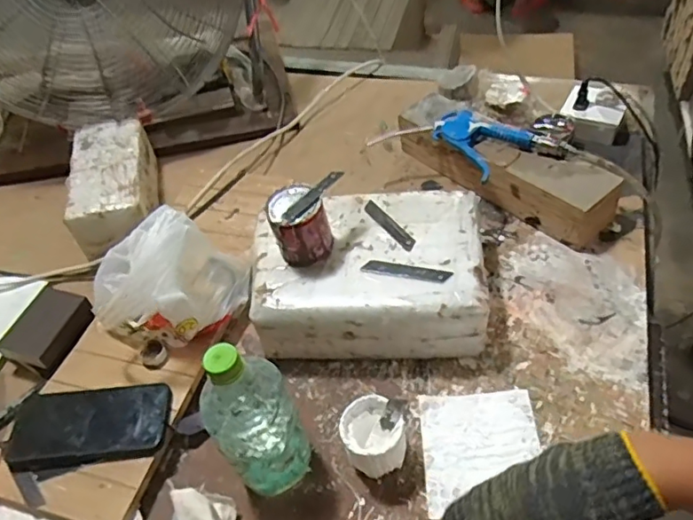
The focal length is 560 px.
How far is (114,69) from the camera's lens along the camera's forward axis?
979mm

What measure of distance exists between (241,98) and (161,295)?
0.545 meters

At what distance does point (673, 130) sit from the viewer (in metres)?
2.031

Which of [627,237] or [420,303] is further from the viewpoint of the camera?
[627,237]

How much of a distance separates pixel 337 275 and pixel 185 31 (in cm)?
73.9

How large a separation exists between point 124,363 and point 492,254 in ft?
1.594

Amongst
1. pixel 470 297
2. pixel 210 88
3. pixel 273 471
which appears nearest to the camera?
pixel 273 471

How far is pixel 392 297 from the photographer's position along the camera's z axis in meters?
0.615

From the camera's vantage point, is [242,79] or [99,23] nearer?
[99,23]

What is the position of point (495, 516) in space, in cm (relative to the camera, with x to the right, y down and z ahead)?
(10.0, 17.2, 37.8)

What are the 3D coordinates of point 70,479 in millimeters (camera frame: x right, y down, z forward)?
(-291, 232, 595)

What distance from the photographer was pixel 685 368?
1.406 m

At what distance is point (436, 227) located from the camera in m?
0.663

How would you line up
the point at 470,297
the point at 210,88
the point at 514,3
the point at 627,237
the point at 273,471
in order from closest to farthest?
1. the point at 273,471
2. the point at 470,297
3. the point at 627,237
4. the point at 210,88
5. the point at 514,3

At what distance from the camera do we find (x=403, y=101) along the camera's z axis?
97.7 centimetres

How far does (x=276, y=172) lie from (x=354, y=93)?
0.243 m

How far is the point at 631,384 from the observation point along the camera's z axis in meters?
0.600

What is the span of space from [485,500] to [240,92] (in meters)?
0.867

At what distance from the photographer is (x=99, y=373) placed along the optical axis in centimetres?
67.6

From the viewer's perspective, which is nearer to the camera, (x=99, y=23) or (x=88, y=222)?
(x=88, y=222)

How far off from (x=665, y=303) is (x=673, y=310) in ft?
0.094

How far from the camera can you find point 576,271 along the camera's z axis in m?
0.710

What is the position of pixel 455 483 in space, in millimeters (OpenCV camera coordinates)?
(110, 224, 566)
